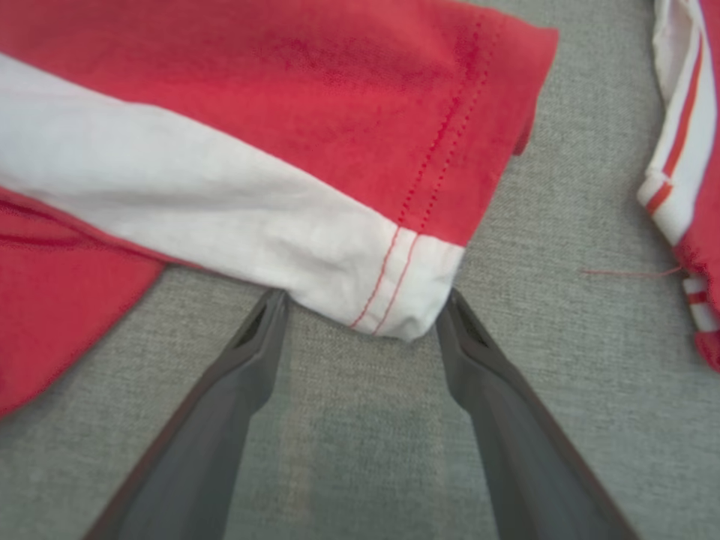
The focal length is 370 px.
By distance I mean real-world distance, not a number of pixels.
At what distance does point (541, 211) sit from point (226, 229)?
0.098 m

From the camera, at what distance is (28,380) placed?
9.2 centimetres

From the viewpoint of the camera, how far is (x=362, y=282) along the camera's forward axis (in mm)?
95

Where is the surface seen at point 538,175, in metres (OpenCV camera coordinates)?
(0.059, -0.031, 0.124)

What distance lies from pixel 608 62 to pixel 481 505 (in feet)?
0.529

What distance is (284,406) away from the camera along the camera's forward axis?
4.02 inches

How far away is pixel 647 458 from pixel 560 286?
2.13 inches

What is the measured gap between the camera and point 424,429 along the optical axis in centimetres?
10.3

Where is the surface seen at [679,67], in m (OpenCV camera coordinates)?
(0.119, -0.076, 0.136)

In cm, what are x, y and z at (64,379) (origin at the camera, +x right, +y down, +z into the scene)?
(-8.4, 3.1, 10.0)

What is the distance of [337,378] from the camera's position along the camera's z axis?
0.104 metres

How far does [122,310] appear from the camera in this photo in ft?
0.336

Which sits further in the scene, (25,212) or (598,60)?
(598,60)

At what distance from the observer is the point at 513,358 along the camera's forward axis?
0.357 feet

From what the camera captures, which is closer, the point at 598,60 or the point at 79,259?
the point at 79,259

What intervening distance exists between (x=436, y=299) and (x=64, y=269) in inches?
4.16

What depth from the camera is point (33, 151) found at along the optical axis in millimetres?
90

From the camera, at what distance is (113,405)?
0.100m

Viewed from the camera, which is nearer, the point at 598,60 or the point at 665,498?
the point at 665,498

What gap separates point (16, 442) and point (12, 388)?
0.065 ft

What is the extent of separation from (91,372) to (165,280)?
0.106 ft
